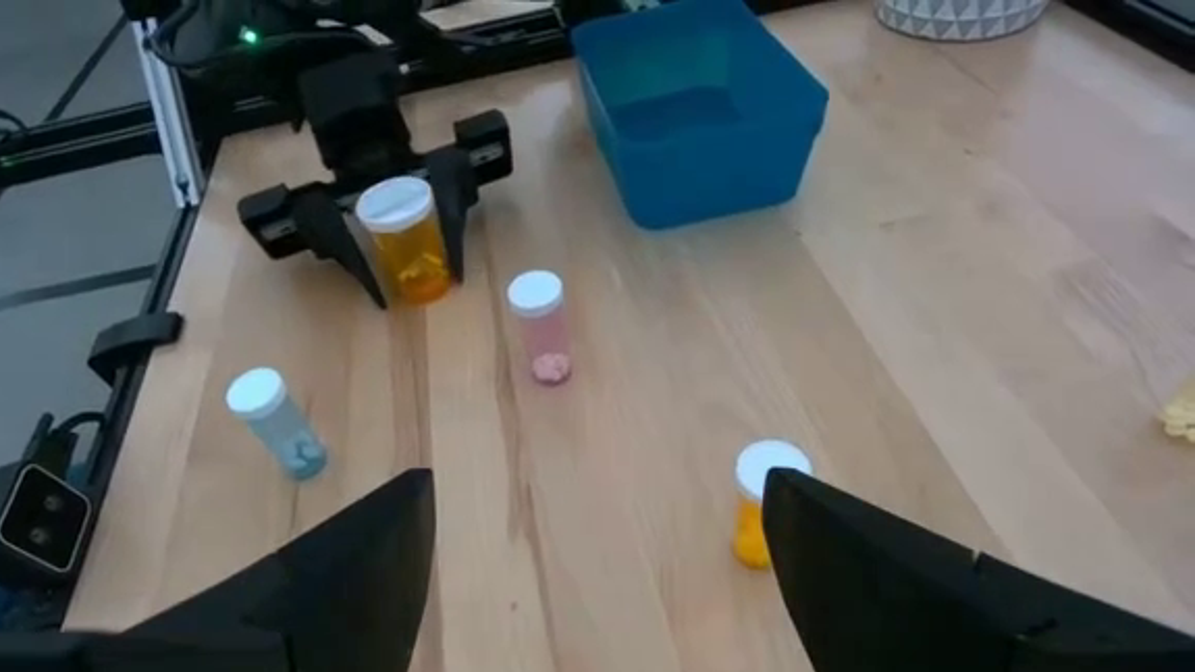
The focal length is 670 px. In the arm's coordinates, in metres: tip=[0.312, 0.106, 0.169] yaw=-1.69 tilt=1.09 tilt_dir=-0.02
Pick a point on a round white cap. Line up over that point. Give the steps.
Round white cap: at (393, 207)
Spot straight below the gripper: below the picture
Gap right in the picture ≈ -0.114 m
Gap up in the picture ≈ 0.267 m
Picture right, in the arm's axes = (cos(yaw), sin(yaw)) = (cos(-1.69), sin(-1.69)) = (-0.119, -0.993)
Picture up, in the arm's axes = (-sin(yaw), cos(yaw)) = (0.993, -0.119)
Move = gap right * picture right + gap up * picture up = -0.114 * (-0.119, -0.993) + 0.267 * (0.993, -0.119) = (0.279, 0.081) m
Goal = tip + move = (0.312, 0.106) + (0.279, 0.081) = (0.591, 0.187) m
Distance to move = sqrt(0.279^2 + 0.081^2) = 0.291 m
Lined up to begin with (within 0.02 m)? 0.291 >= 0.02, so no
